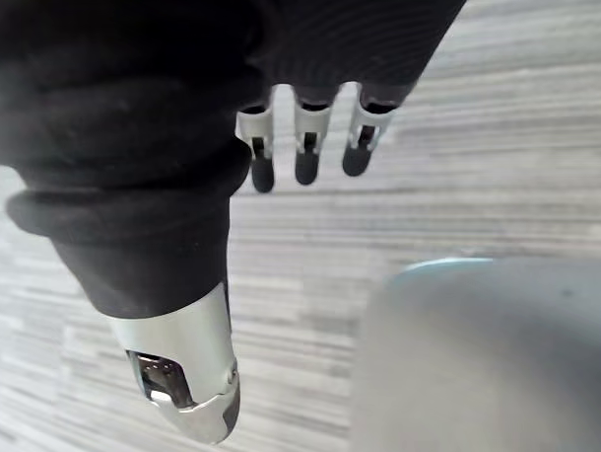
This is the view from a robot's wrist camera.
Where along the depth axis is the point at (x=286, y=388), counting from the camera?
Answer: 57.2 centimetres from the camera.
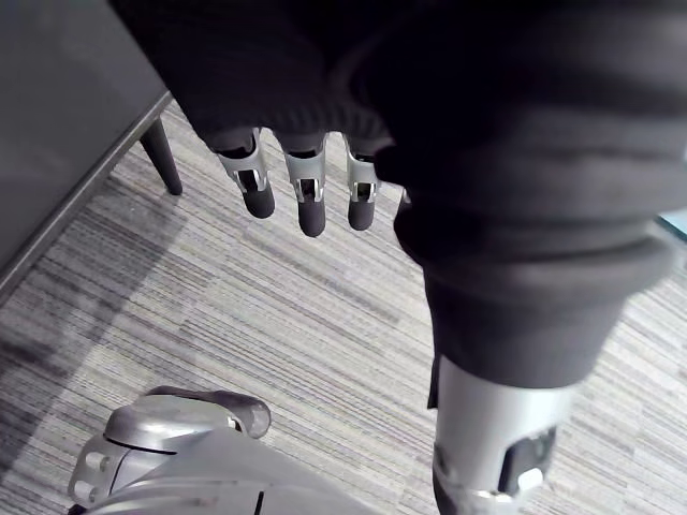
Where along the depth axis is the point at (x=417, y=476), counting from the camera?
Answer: 57.9 centimetres from the camera.
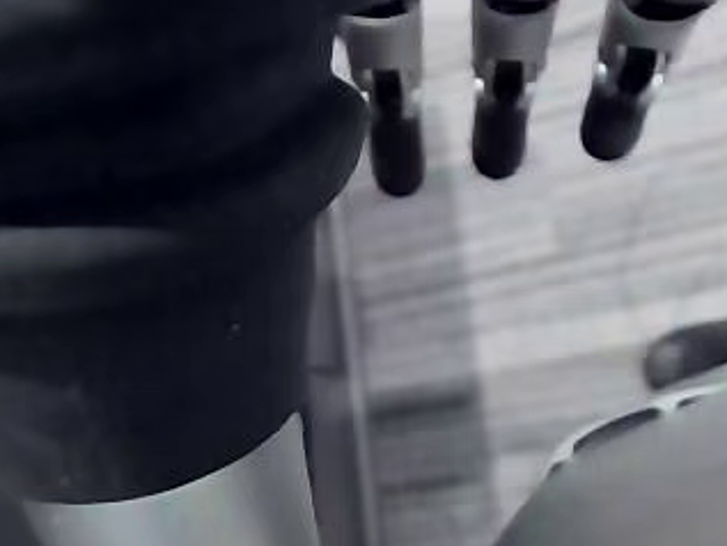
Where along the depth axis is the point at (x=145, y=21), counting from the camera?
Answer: 5.0 centimetres from the camera.
